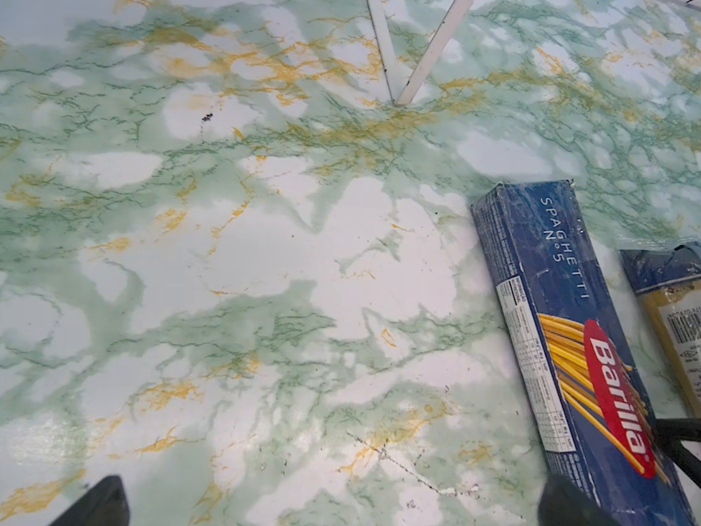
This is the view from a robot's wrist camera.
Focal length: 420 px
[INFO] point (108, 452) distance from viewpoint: 19.9 centimetres
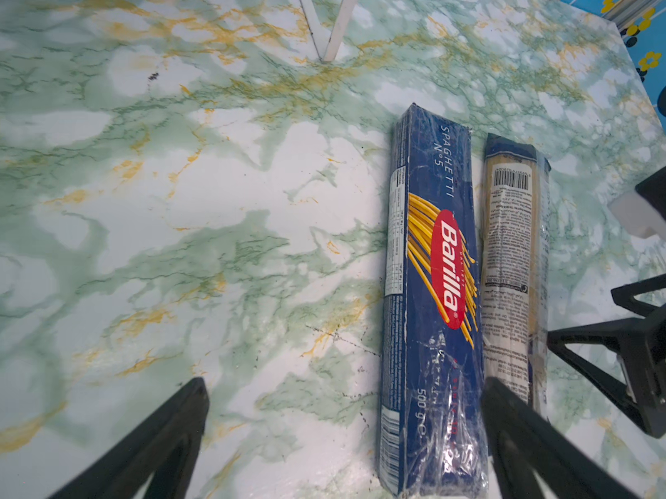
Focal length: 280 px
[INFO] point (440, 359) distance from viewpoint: 18.3 centimetres
